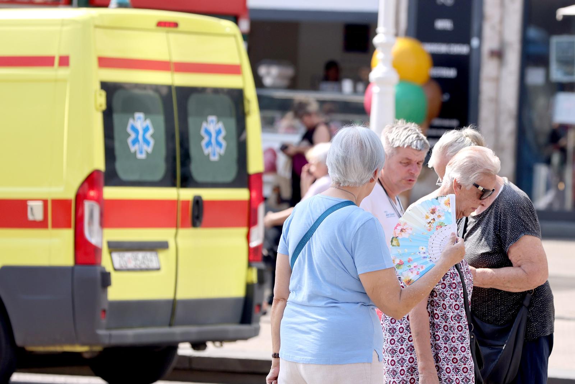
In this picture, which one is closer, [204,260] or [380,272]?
[380,272]

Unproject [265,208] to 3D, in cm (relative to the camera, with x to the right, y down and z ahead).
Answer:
(-24, 18, 1992)

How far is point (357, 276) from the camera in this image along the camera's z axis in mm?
6070

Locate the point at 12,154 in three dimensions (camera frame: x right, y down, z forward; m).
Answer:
(-1.62, -0.22, 10.92)

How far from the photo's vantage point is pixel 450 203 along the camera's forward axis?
6.57 metres

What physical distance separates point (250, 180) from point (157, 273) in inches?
50.5

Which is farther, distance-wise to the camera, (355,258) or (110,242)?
(110,242)

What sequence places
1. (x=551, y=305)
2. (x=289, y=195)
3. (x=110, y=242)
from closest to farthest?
(x=551, y=305)
(x=110, y=242)
(x=289, y=195)

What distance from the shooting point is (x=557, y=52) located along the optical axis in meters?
27.0

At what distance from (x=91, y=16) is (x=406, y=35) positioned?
1626 centimetres

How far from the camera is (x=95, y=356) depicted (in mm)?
13062

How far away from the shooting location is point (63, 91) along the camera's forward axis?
35.6ft

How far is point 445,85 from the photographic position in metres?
26.4

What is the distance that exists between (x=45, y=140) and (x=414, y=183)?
308 centimetres

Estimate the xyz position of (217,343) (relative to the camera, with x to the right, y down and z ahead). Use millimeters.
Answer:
(-574, 1239, 15125)

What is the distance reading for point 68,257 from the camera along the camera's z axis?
422 inches

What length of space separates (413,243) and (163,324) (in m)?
5.08

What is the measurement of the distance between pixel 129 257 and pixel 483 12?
53.5 ft

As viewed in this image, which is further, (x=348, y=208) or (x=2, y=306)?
(x=2, y=306)

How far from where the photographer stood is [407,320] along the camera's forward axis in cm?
677

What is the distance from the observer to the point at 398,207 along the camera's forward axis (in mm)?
8609

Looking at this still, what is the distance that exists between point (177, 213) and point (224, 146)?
0.87 m

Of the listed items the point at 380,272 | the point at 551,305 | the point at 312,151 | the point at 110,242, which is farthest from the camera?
the point at 312,151
